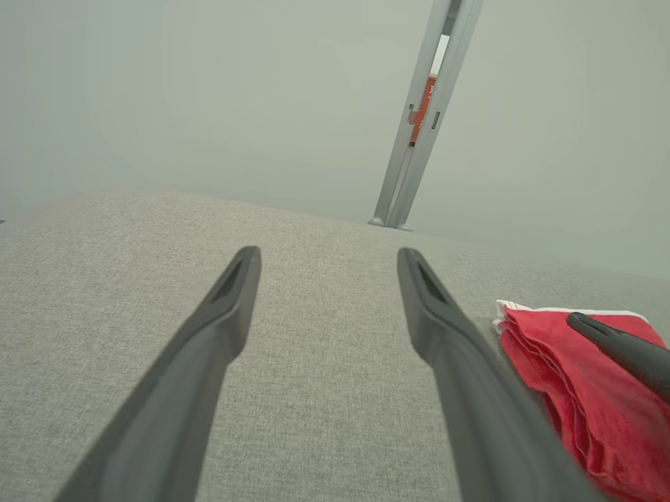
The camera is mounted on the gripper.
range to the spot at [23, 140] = 27 inches
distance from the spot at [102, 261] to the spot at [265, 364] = 7 inches
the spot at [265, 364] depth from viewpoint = 10 inches
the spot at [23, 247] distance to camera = 12 inches
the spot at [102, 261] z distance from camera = 12 inches
